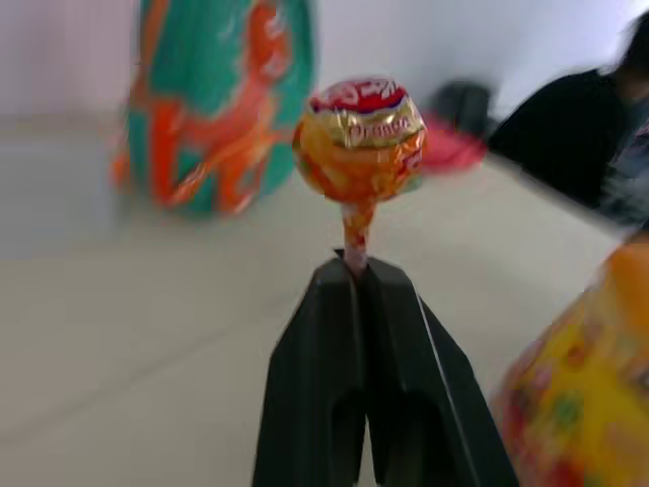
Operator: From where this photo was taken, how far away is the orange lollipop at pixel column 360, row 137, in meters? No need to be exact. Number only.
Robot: 0.08
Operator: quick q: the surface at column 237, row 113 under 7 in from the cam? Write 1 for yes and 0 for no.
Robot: 0
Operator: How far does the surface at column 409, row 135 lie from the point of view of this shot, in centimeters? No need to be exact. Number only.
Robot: 9
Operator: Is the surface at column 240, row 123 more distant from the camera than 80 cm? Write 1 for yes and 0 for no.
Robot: 0
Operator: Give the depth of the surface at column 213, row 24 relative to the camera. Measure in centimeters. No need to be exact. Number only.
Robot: 35
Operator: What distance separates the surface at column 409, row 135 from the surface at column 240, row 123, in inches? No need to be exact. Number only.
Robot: 13
